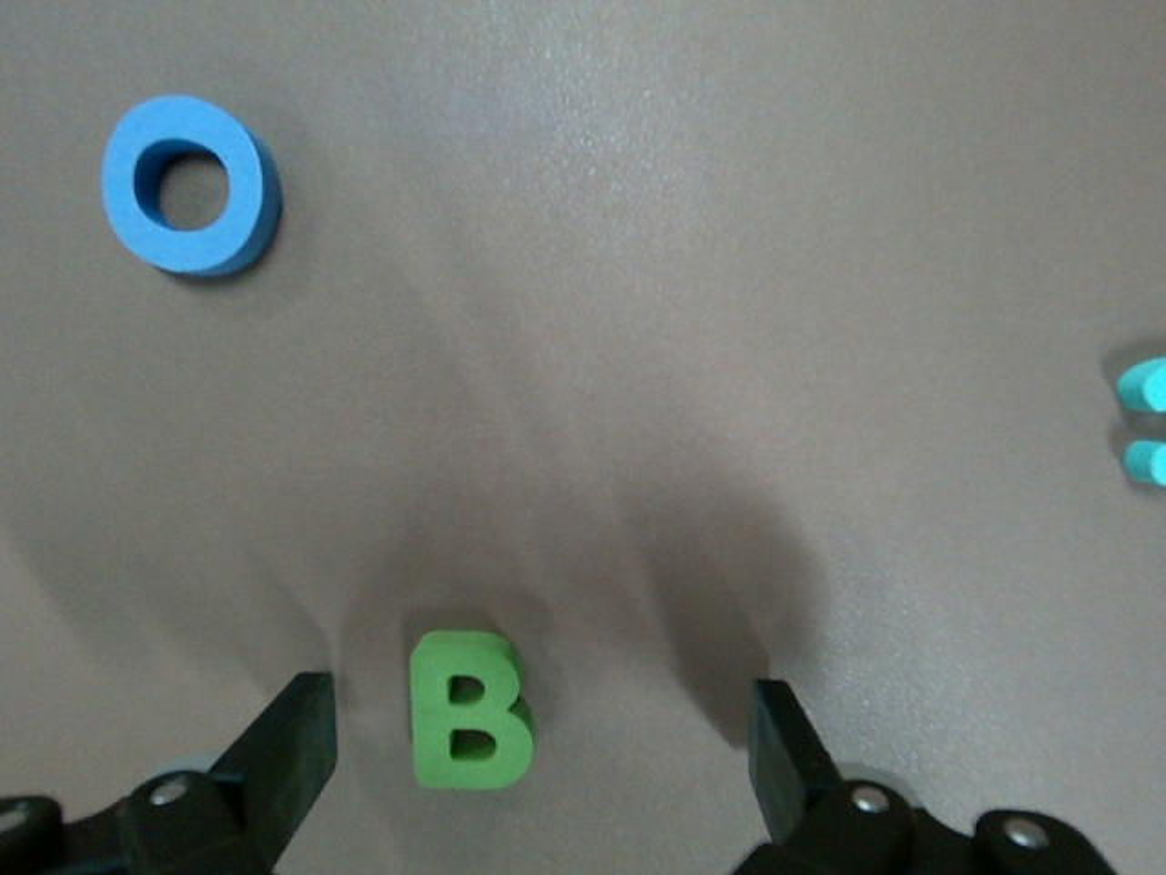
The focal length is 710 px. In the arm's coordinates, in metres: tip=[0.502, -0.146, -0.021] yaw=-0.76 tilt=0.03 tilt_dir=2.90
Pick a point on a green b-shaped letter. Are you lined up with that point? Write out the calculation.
Green b-shaped letter: pixel (470, 719)
Where the gripper would land: (544, 712)
Error right in the image ≈ -0.012 m
Error up in the image ≈ 0.010 m
Image right, in the arm's axes = (cos(yaw), sin(yaw)) = (cos(-0.76), sin(-0.76)) = (0.725, -0.689)
Image up, in the arm's axes = (-sin(yaw), cos(yaw)) = (0.689, 0.725)
Move = error right × image right + error up × image up = -0.012 × (0.725, -0.689) + 0.010 × (0.689, 0.725) = (-0.002, 0.016) m
New position = tip + move = (0.502, -0.146) + (-0.002, 0.016) = (0.500, -0.130) m
Distance to move = √((-0.002)² + 0.016²) = 0.016 m
Lined up (within 0.02 m)? 0.016 < 0.02, so yes
